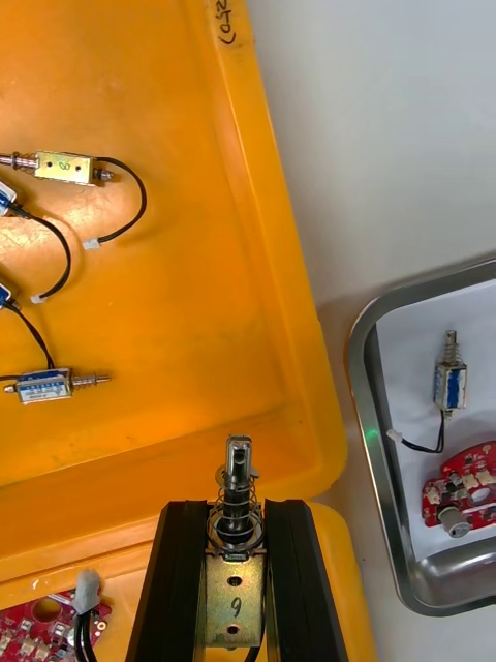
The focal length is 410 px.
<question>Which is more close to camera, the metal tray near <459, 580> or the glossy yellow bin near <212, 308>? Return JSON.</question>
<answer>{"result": "glossy yellow bin"}</answer>
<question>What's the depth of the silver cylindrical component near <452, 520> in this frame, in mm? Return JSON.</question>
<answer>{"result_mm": 289}</answer>
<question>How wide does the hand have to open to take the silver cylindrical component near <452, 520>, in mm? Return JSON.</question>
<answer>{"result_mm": 16}</answer>
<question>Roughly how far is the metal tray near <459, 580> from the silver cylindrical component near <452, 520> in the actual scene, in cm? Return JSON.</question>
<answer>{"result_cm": 5.9}</answer>
